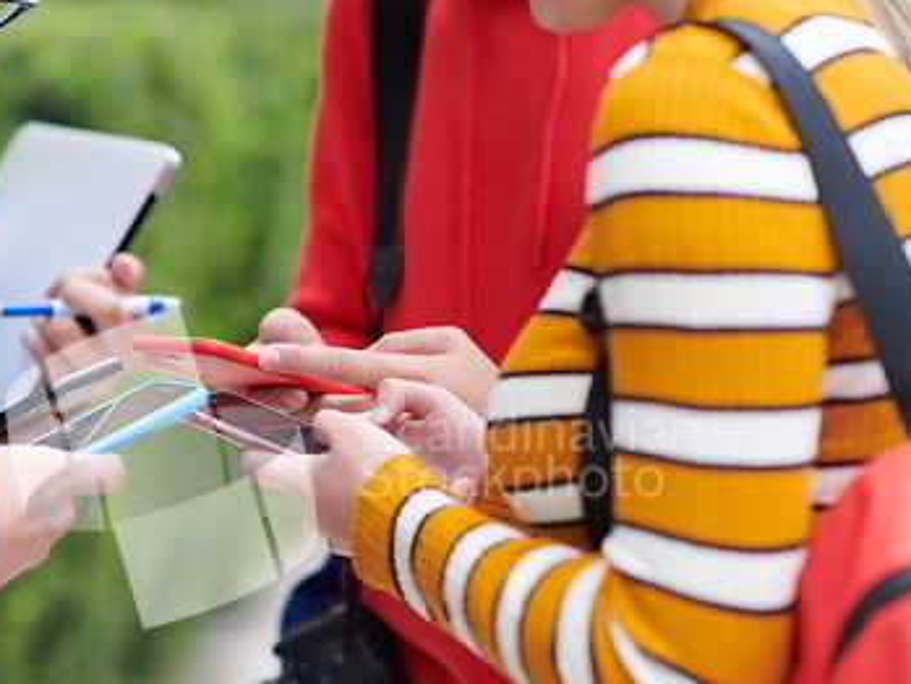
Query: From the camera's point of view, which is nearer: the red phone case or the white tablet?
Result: For the red phone case versus the white tablet, closer to the camera is the red phone case.
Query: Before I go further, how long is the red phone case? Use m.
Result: Judging from the image, the red phone case is about 0.14 meters long.
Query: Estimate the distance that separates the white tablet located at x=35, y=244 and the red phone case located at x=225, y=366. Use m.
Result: The real-world distance between the white tablet located at x=35, y=244 and the red phone case located at x=225, y=366 is approximately 0.36 meters.
